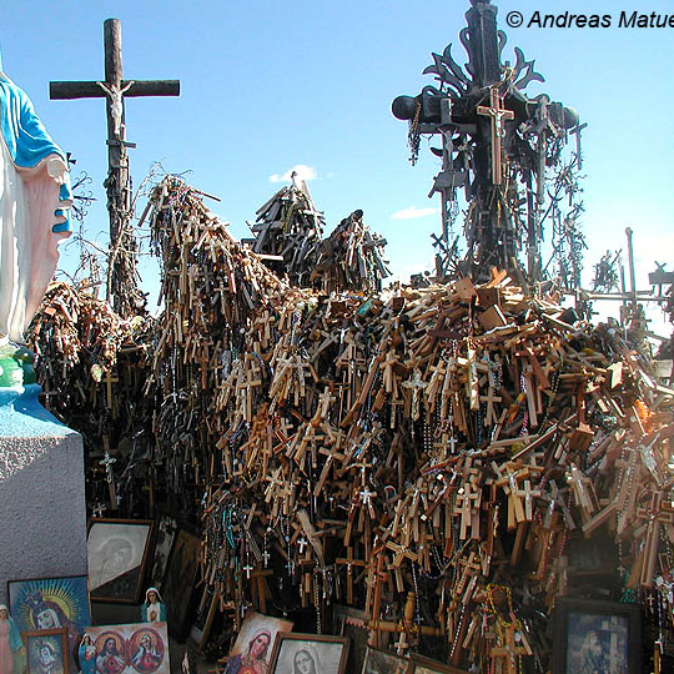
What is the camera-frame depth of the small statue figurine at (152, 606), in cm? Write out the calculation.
Opposite edges: (153, 586), (153, 622)
Physical size across the line of sight: about 20.7 cm
Size in the image = 622 - 586 = 36 px
Focal length: about 780 px
Distance = focal length * physical size / size in the image = 780 * 20.7 / 36 = 448.5 cm
